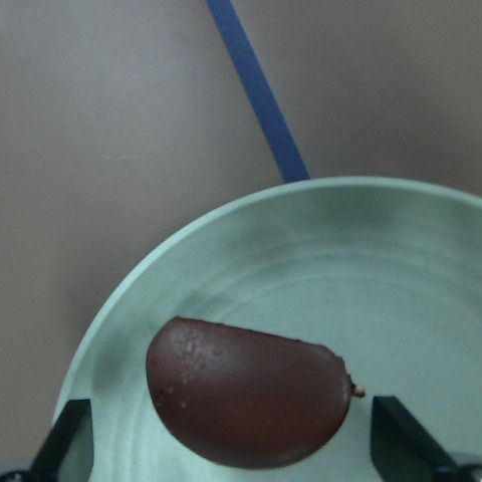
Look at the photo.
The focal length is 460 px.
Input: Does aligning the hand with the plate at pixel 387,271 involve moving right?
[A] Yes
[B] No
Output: [A] Yes
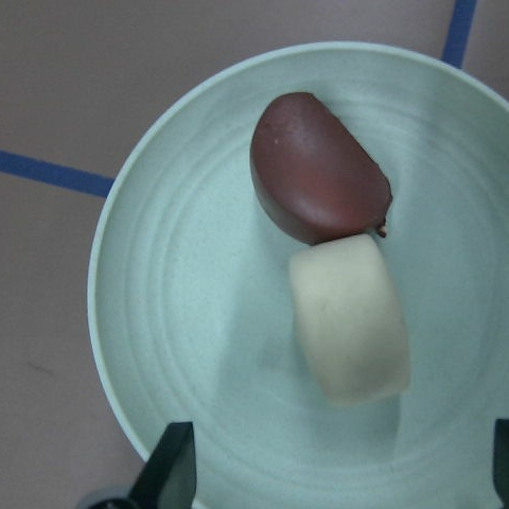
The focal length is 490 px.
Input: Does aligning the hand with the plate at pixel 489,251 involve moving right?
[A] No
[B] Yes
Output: [B] Yes
